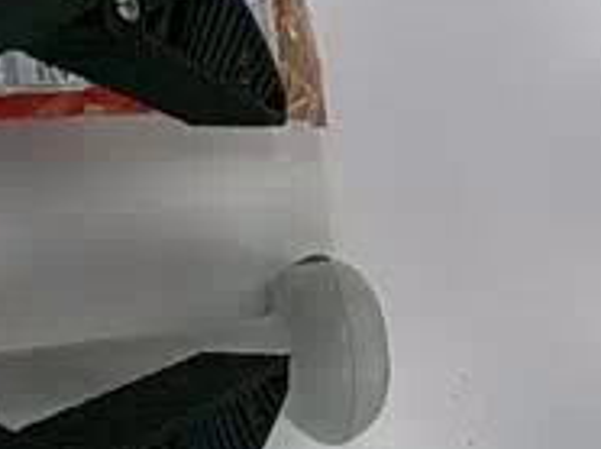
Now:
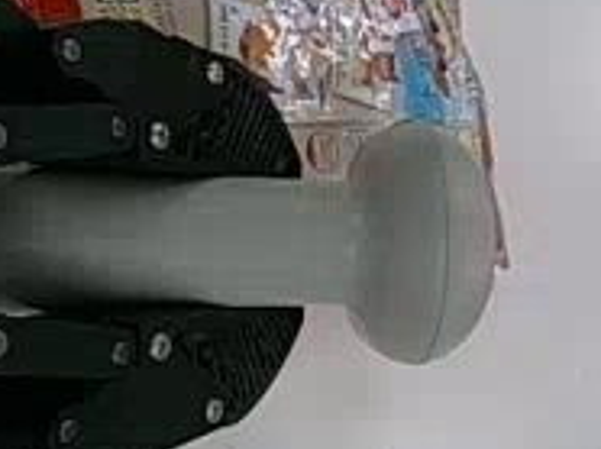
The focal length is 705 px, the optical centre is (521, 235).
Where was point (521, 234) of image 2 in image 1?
[370, 99]
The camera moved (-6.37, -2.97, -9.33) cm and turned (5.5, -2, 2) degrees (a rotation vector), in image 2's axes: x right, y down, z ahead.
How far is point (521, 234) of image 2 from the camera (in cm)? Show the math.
In image 1: (370, 99)
Lens distortion: small
Without the rotation = (370, 99) rotated by (-5.5, 2, -2) degrees = (394, 174)
Shift in x = 394 - 521 = -127 px
Pixels from centre = 394 - 521 = -127 px
Depth = (focal length × move right - pixels from centre × move ahead) / shift = (705 × (-6.37) - (-127) × (-9.33)) / (-127) = (-4490.85 - 1184.91) / (-127) = -5675.76 / (-127) = 44.7 cm
